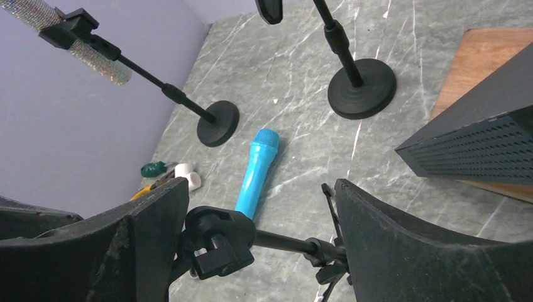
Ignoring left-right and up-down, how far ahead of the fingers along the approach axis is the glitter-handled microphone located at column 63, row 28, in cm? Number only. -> 27.2
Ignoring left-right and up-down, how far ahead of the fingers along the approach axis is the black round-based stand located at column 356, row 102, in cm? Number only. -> 25.3
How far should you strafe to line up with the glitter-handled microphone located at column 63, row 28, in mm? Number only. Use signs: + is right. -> -272
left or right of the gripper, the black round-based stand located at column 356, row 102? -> right
